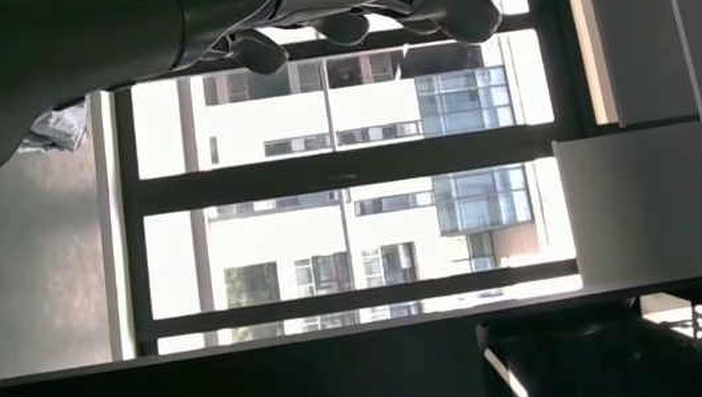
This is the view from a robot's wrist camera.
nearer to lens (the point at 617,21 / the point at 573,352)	The point at 573,352.
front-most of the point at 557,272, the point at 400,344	The point at 400,344.
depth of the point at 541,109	6.6 ft.
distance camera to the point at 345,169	6.4 ft.
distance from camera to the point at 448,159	6.4 ft.
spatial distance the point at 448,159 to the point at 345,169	1.2 ft.
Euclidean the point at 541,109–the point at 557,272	1.9 ft.
